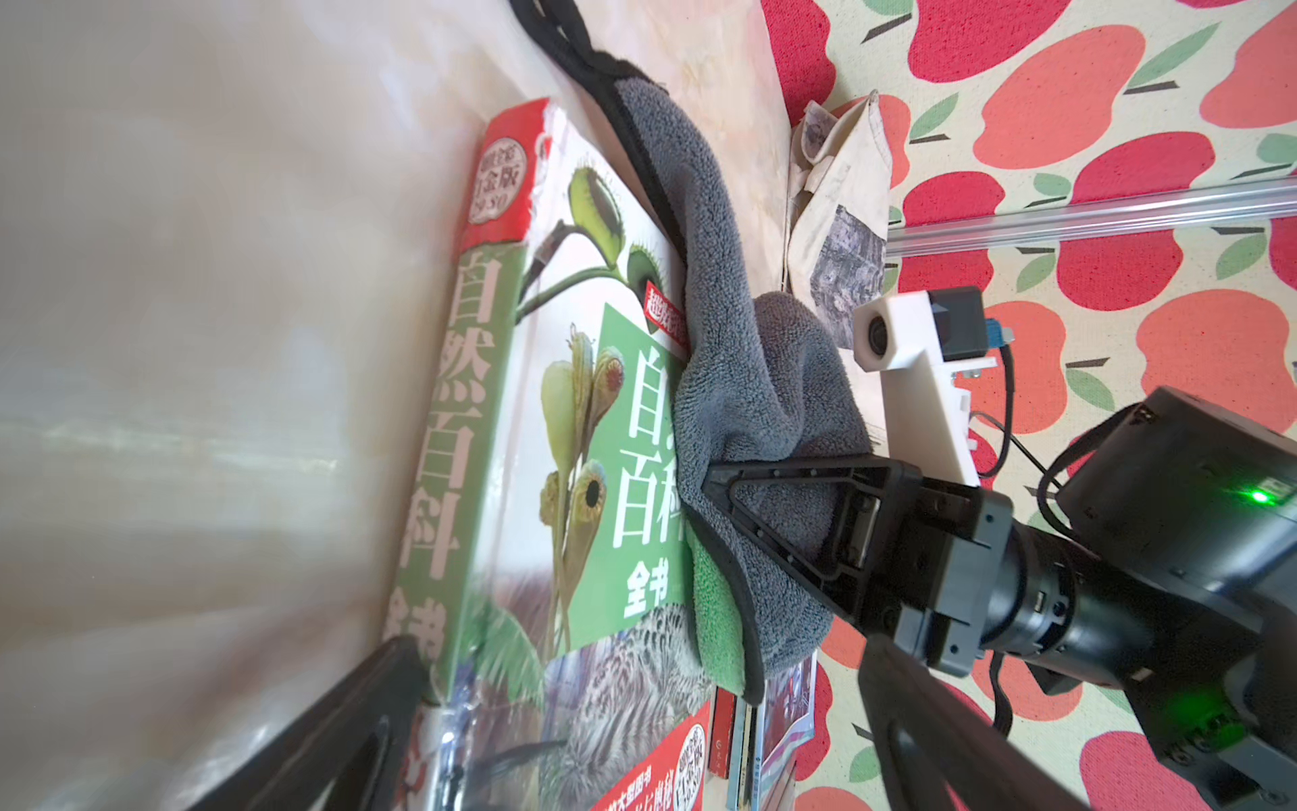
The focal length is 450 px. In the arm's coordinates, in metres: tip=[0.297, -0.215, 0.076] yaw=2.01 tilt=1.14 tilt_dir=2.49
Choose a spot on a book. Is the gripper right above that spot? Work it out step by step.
Book: at (542, 561)
Spot straight below the gripper: (512, 614)
Offset right in the picture ≈ 0.012 m
Offset up in the picture ≈ 0.009 m
Picture right, in the arm's axes = (cos(yaw), sin(yaw)) = (cos(2.01), sin(2.01)) = (-0.425, 0.905)
Picture up, in the arm's axes = (-sin(yaw), cos(yaw)) = (-0.905, -0.425)
Move = offset right · picture right + offset up · picture up = 0.012 · (-0.425, 0.905) + 0.009 · (-0.905, -0.425) = (-0.013, 0.007) m
New position = tip + move = (0.297, -0.215) + (-0.013, 0.007) = (0.284, -0.208) m
Distance to move = √((-0.013)² + 0.007²) = 0.015 m
Lined up (within 0.02 m)? 0.015 < 0.02, so yes
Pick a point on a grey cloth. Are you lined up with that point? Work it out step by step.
Grey cloth: at (763, 395)
Spot straight below the gripper: (512, 614)
Offset right in the picture ≈ 0.108 m
Offset up in the picture ≈ 0.047 m
Picture right, in the arm's axes = (cos(yaw), sin(yaw)) = (cos(2.01), sin(2.01)) = (-0.425, 0.905)
Picture up, in the arm's axes = (-sin(yaw), cos(yaw)) = (-0.905, -0.425)
Move = offset right · picture right + offset up · picture up = 0.108 · (-0.425, 0.905) + 0.047 · (-0.905, -0.425) = (-0.088, 0.078) m
New position = tip + move = (0.297, -0.215) + (-0.088, 0.078) = (0.209, -0.137) m
Distance to move = √((-0.088)² + 0.078²) = 0.118 m
Lined up (within 0.02 m)? 0.118 ≥ 0.02, so no
